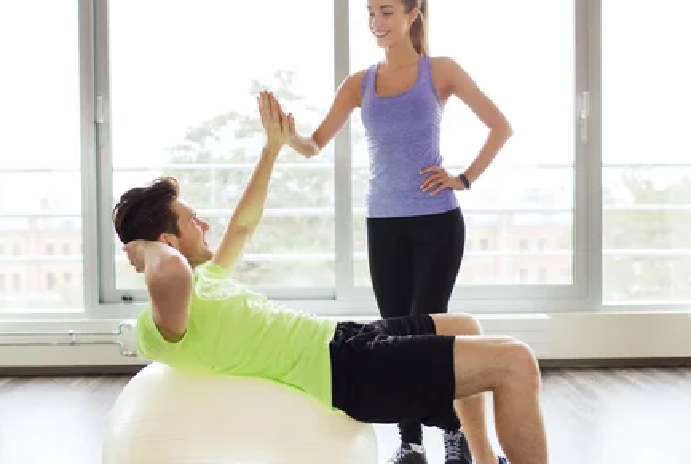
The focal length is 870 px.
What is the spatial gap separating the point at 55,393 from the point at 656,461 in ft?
8.14

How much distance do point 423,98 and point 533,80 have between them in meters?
2.10

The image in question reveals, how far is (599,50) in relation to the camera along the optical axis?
14.1 ft

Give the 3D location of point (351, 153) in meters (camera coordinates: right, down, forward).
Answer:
(0.03, -0.38, 4.30)

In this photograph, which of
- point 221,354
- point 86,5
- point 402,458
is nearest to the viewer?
point 221,354

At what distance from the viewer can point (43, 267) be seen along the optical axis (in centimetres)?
463

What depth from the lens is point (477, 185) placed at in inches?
174

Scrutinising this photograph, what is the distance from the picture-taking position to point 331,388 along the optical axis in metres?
1.76

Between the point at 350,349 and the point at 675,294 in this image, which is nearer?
the point at 350,349

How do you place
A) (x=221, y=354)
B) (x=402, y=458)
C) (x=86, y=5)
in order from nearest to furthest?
(x=221, y=354) → (x=402, y=458) → (x=86, y=5)

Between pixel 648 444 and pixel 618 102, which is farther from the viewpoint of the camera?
pixel 618 102

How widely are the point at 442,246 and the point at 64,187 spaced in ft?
8.78

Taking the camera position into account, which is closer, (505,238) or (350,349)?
(350,349)

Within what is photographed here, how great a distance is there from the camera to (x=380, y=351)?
1.77 metres

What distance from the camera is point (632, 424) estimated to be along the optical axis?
10.1ft

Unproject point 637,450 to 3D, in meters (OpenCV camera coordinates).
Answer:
(0.92, 0.69, 2.73)

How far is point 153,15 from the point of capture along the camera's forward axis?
4.33 metres

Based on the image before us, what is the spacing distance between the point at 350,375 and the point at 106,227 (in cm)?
278

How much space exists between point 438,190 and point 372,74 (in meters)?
0.41

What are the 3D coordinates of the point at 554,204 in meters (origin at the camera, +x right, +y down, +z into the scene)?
(1.06, -0.14, 4.41)

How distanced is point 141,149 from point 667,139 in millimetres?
2682

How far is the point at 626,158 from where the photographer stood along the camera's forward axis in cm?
447

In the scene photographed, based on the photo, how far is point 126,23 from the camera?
14.1ft
